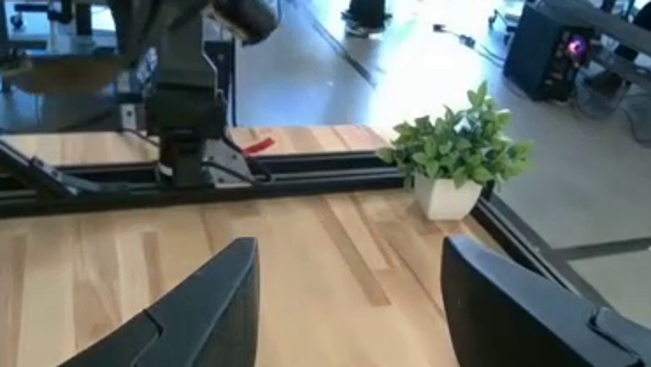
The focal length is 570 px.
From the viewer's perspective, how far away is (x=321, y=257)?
64.2 cm

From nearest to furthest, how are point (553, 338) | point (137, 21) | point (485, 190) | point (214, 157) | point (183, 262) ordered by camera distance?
point (553, 338) < point (137, 21) < point (183, 262) < point (214, 157) < point (485, 190)

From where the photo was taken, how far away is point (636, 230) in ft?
8.125

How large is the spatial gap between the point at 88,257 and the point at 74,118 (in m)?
1.902

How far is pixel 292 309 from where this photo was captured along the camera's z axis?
1.859ft

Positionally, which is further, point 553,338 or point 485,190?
point 485,190

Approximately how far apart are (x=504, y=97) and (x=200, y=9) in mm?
3402

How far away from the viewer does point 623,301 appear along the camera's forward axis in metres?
2.059

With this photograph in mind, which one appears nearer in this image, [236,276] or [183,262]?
[236,276]

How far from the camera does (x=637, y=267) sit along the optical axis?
225.2 cm

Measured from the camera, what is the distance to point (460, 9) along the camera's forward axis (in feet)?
16.396

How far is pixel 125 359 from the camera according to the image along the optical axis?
6.2 centimetres

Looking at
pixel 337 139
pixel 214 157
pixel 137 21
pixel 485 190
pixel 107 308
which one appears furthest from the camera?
pixel 337 139

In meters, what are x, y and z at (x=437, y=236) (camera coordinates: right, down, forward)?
(0.138, 0.065, 0.714)

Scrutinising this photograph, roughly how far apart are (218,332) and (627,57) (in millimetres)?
4099

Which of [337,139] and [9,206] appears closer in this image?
[9,206]

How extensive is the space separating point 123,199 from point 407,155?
0.341 metres

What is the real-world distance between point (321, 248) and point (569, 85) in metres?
3.392

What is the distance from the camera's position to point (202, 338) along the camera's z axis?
0.221ft

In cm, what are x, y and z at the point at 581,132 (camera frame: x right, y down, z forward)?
(145.9, -29.3, 328.5)

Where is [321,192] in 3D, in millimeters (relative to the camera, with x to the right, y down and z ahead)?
(-6, 11, 750)

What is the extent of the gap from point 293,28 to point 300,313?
3.652 m

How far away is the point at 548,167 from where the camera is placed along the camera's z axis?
2.855 m
